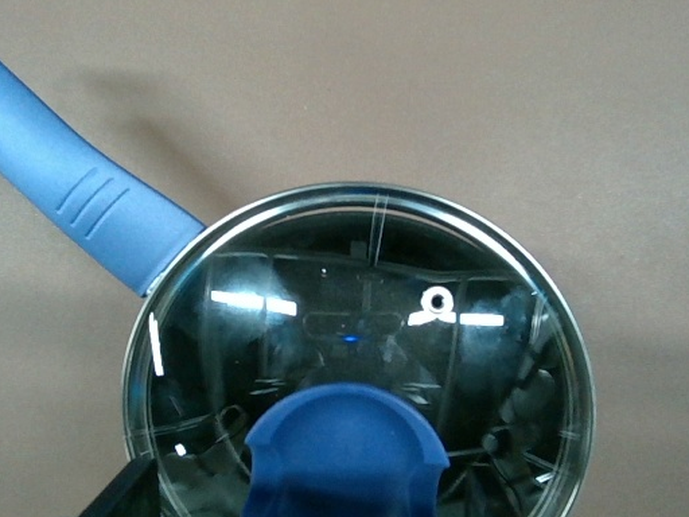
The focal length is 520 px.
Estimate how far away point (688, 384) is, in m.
0.27
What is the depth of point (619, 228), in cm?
26.7
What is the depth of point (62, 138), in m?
0.18
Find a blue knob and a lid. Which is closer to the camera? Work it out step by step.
Blue knob: pixel (349, 462), depth ~ 14.2 cm
Lid: pixel (382, 290), depth ~ 17.0 cm
Depths: 14.2 < 17.0
Answer: blue knob
